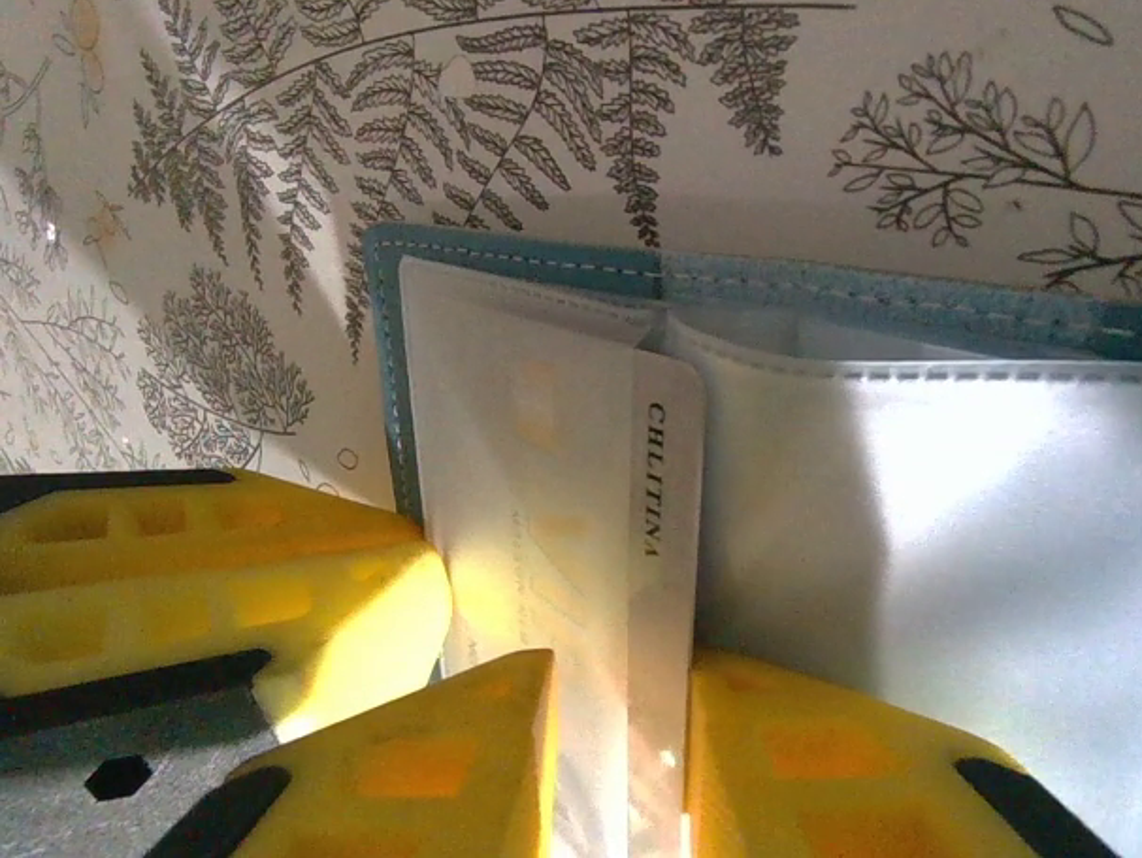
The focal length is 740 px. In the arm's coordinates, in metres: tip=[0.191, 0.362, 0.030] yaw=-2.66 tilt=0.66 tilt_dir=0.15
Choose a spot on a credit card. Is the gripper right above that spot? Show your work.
Credit card: at (664, 519)
Spot straight below the gripper: (619, 683)
Offset right in the picture ≈ 0.007 m
Offset up in the picture ≈ 0.024 m
Picture right, in the arm's axes = (cos(yaw), sin(yaw)) = (cos(-2.66), sin(-2.66)) = (-0.886, -0.463)
Picture up, in the arm's axes = (-sin(yaw), cos(yaw)) = (0.463, -0.886)
Move = offset right × picture right + offset up × picture up = 0.007 × (-0.886, -0.463) + 0.024 × (0.463, -0.886) = (0.005, -0.025) m
New position = tip + move = (0.191, 0.362) + (0.005, -0.025) = (0.196, 0.337) m
Distance to move = √(0.005² + (-0.025)²) = 0.025 m
Lined up (within 0.02 m)? 0.025 ≥ 0.02, so no
